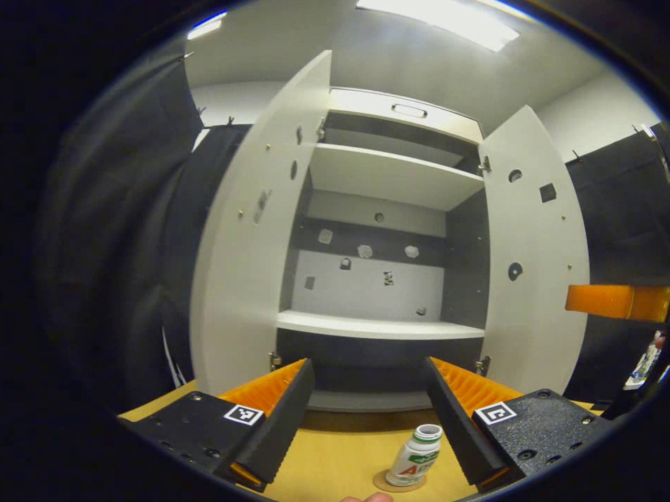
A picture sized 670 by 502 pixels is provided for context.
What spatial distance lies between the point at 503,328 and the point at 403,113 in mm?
661

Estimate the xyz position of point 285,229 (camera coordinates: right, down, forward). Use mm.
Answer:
(-88, -42, 383)

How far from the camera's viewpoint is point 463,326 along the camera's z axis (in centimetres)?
49.1

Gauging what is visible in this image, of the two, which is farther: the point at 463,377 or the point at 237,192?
the point at 237,192

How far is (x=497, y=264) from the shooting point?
1.317 ft

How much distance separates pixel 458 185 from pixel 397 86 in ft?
4.460

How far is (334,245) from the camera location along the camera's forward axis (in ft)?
2.305

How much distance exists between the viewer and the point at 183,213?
77.2 cm

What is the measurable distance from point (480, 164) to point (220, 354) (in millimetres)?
736

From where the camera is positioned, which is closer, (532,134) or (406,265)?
(532,134)

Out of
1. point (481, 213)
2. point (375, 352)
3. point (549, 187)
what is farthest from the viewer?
point (375, 352)

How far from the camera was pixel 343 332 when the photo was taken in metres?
0.398

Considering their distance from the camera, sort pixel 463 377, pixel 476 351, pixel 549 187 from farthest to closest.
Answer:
pixel 476 351 → pixel 549 187 → pixel 463 377

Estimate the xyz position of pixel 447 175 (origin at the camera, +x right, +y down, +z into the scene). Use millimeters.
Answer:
(287, -230, 502)

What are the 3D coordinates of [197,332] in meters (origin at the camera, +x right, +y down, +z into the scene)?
(-0.114, 0.072, 0.144)

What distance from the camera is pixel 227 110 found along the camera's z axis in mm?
968

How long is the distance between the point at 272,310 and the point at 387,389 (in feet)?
1.256

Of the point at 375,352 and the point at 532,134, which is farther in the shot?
the point at 375,352

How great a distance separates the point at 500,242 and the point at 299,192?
1.504 ft

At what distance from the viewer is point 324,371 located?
564mm

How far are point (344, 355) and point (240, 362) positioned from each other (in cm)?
46.7

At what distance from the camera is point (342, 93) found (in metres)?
0.492

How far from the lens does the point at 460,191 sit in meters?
0.562
